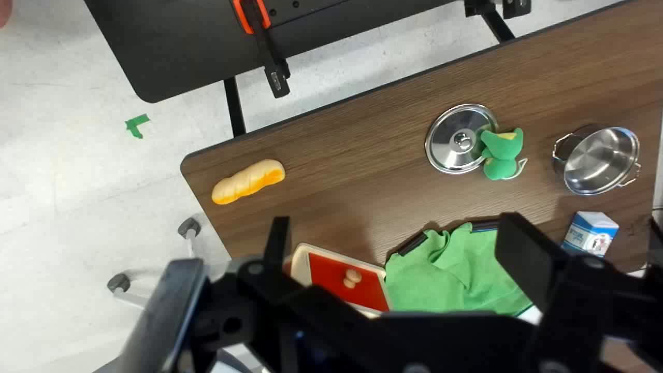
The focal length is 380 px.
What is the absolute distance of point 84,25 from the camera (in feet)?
3.420

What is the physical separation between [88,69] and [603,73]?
122.9 centimetres

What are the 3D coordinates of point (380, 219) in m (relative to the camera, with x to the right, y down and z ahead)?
(0.072, 0.048, 0.565)

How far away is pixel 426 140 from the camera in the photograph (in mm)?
518

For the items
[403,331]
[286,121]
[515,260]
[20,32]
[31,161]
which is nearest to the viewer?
[403,331]

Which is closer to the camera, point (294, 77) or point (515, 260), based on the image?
point (515, 260)

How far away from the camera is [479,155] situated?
542mm

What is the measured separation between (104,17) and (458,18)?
1049 mm

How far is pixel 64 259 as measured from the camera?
1380mm

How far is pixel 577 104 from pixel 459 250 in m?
0.265

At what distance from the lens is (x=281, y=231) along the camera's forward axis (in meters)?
0.136

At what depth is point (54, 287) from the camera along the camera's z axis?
1.432 metres

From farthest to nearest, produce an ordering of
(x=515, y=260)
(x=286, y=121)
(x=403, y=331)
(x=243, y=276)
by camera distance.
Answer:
(x=286, y=121)
(x=515, y=260)
(x=243, y=276)
(x=403, y=331)

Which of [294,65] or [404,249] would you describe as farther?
[294,65]

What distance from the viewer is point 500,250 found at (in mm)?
159

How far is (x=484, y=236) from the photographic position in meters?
0.603

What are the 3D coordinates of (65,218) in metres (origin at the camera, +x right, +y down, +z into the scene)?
(-0.914, 0.104, 1.302)

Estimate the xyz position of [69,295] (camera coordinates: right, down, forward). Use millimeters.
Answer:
(-1008, 413, 1459)

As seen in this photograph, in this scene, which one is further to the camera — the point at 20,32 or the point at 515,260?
the point at 20,32

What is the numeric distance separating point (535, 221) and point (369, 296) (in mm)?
302

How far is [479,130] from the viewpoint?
0.523m

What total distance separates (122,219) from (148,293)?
1.143 ft

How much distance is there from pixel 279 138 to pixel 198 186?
4.99 inches
